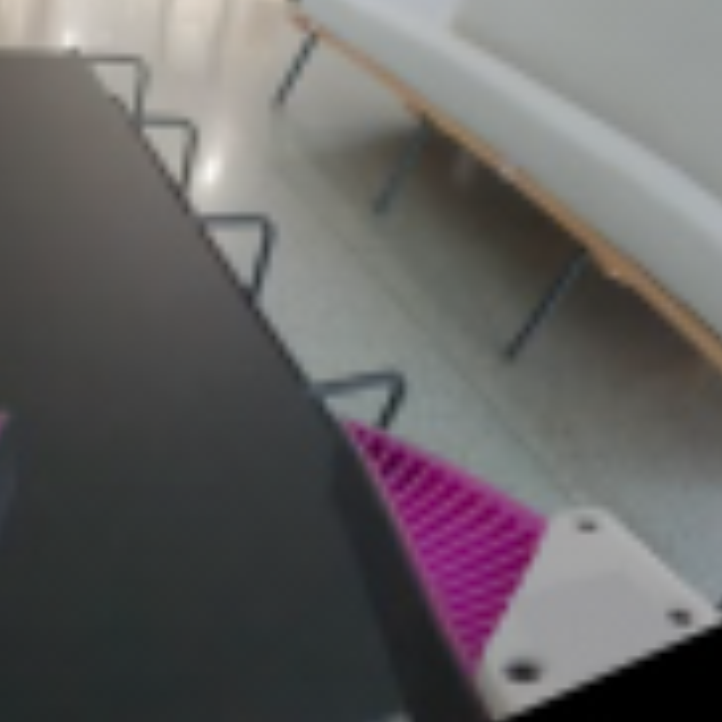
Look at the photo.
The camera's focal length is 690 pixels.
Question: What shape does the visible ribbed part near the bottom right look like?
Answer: Roughly a triangle

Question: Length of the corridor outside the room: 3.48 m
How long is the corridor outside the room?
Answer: The corridor outside the room is 3.48 m long.

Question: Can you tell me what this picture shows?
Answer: It is a blurry, tilted view of a dark tabletop with bent metal bars along its edge, a ribbed magenta gripper finger on a grey mount, and a long pale seat with a wooden edge and thin dark legs on a speckled floor.

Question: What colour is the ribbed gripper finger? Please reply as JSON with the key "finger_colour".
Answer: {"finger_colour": "magenta"}

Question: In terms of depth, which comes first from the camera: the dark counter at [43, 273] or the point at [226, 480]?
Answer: the point at [226, 480]

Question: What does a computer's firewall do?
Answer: A firewall monitors network traffic and blocks connections that its rules don't allow.

